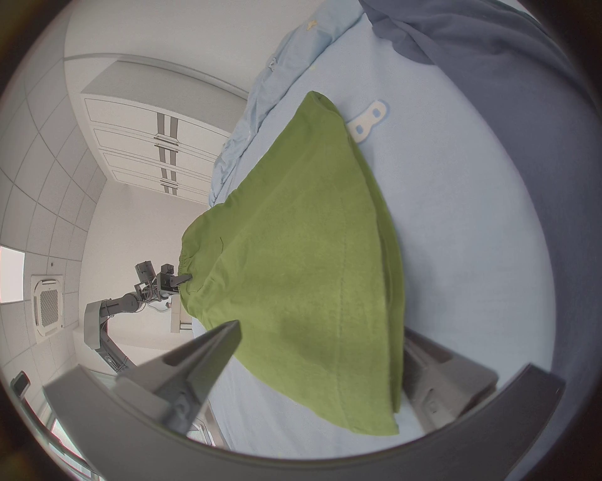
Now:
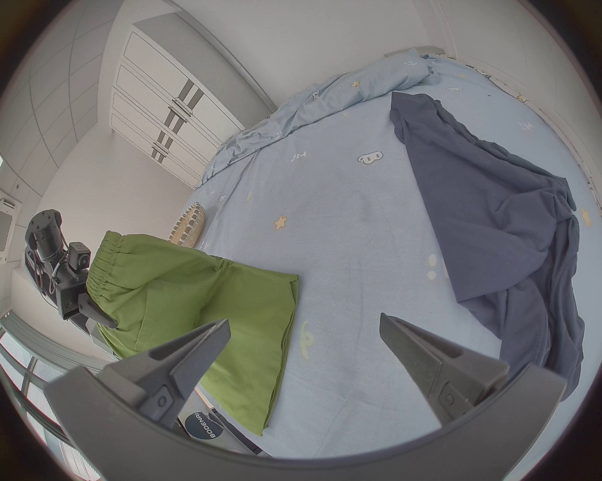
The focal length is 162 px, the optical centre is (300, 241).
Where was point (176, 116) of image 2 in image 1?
[166, 150]
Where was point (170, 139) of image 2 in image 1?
[173, 172]
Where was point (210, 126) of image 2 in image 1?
[200, 146]
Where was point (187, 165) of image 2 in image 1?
[199, 189]
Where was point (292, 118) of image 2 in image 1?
[255, 107]
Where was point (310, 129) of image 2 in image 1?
[277, 110]
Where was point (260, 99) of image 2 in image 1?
[239, 97]
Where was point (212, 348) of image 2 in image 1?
on the gripper
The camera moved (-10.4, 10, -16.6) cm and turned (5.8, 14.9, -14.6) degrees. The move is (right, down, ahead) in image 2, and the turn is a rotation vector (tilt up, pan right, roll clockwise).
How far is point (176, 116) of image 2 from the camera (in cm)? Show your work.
Match in image 1: (166, 150)
Lens distortion: too large to triangulate
Estimated depth ~ 105.4 cm
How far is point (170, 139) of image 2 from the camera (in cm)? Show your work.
Match in image 1: (173, 172)
Lens distortion: too large to triangulate
Estimated depth ~ 133.0 cm
